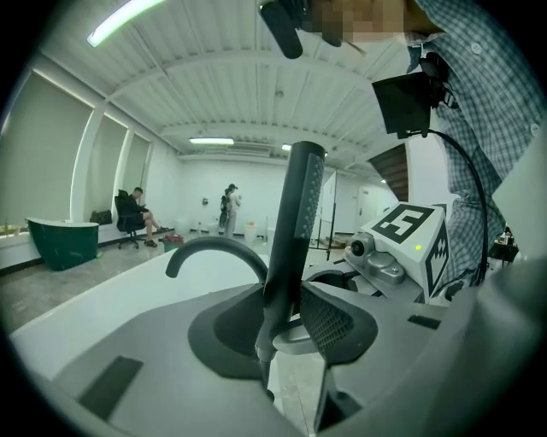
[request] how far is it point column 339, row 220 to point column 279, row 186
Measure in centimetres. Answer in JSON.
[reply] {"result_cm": 259}
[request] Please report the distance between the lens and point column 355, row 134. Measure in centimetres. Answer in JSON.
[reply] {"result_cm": 241}
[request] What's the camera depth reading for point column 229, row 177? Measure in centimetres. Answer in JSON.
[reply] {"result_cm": 400}
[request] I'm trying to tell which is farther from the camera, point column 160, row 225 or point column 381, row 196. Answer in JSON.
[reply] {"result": "point column 381, row 196"}
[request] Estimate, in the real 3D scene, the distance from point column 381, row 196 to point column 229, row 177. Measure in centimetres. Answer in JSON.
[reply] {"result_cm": 616}
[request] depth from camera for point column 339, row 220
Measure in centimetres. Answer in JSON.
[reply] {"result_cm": 457}
